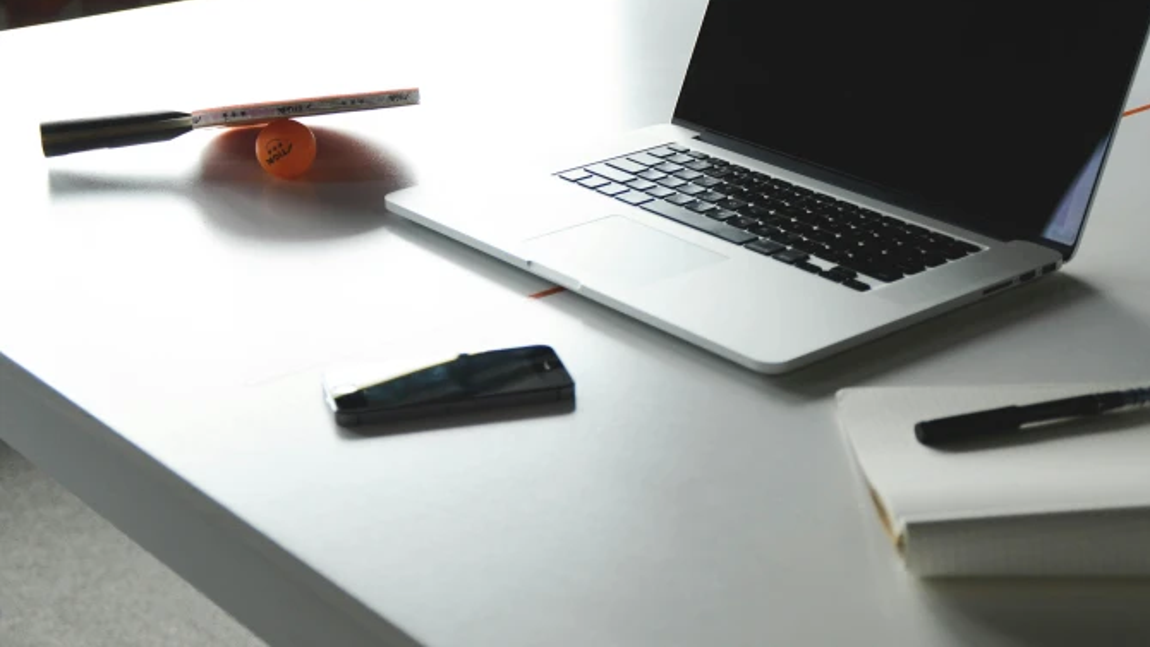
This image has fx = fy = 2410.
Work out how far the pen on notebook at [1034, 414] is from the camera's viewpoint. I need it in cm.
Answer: Looks like 121.6cm.
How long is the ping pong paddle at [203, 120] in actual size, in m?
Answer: Probably 0.248m.
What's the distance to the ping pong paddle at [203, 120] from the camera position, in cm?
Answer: The ping pong paddle at [203, 120] sits about 158.8cm away.
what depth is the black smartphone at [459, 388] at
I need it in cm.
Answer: It's about 126.0cm away.
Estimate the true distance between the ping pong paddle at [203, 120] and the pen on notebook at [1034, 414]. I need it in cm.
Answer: Best guess: 63.7cm.
